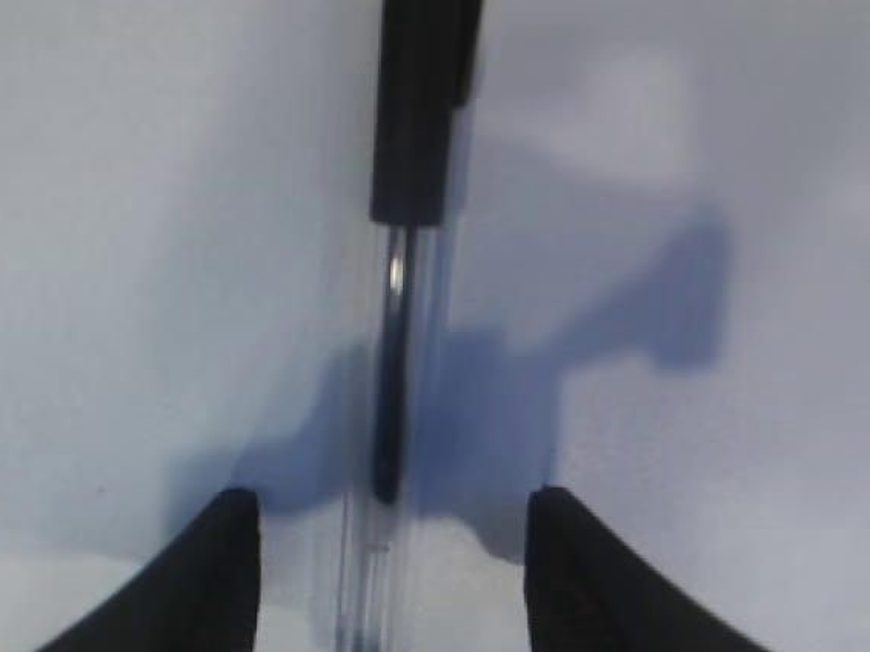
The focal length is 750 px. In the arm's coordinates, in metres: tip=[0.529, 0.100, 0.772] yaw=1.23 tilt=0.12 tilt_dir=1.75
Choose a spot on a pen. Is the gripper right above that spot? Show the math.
Pen: at (394, 386)
Going straight down, the gripper lands at: (393, 543)
Offset right in the image ≈ 0.000 m
Offset up in the image ≈ 0.028 m
Image right, in the arm's axes = (cos(yaw), sin(yaw)) = (cos(1.23), sin(1.23)) = (0.334, 0.942)
Image up, in the arm's axes = (-sin(yaw), cos(yaw)) = (-0.942, 0.334)
Move = offset right · image right + offset up · image up = 0.000 · (0.334, 0.942) + 0.028 · (-0.942, 0.334) = (-0.026, 0.009) m
Goal = tip + move = (0.529, 0.100) + (-0.026, 0.009) = (0.503, 0.109) m
Length of the move = √((-0.026)² + 0.009²) = 0.028 m
Lined up (within 0.02 m)? 0.028 ≥ 0.02, so no
